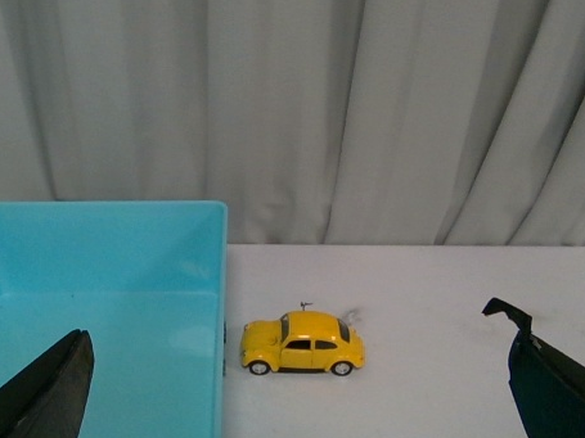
<question>Robot self-check: advance 30 in in gripper direction; still short of the turquoise box at (91, 297)? Write 1 for yes and 0 for no.</question>
<answer>0</answer>
<question>To center the gripper on the turquoise box at (91, 297), go left or right?</question>
<answer>left</answer>
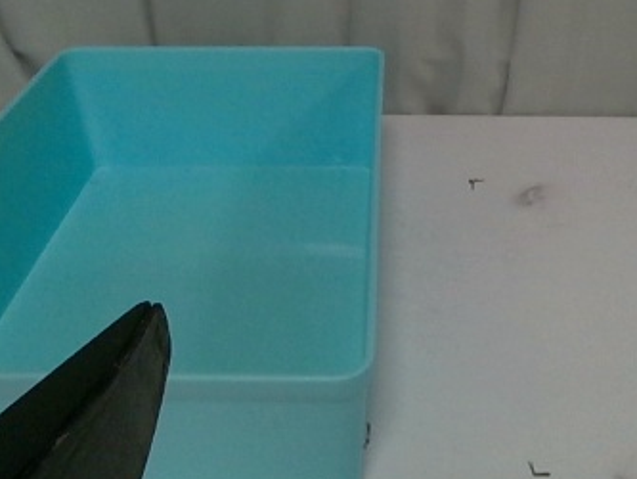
<question>Robot self-check: advance 12 in in gripper direction; still short of the bin at (263, 443)? Write 1 for yes and 0 for no.</question>
<answer>0</answer>
<question>To center the gripper on the bin at (263, 443), go left or right?</question>
<answer>left</answer>
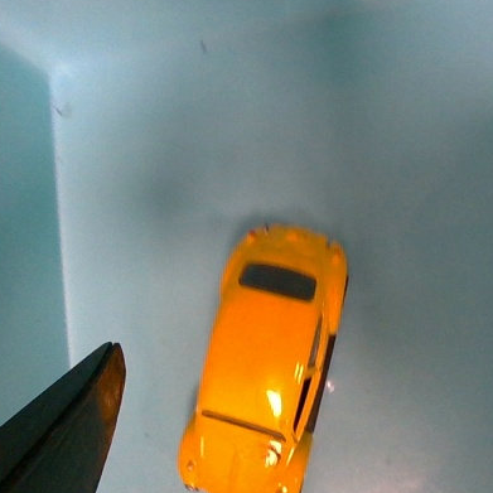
<question>Robot self-check: advance 1.1 in in gripper direction; still short of the yellow beetle toy at (264, 372)? Write 1 for yes and 0 for no.</question>
<answer>1</answer>
<question>To center the gripper on the yellow beetle toy at (264, 372), go left or right?</question>
<answer>left</answer>
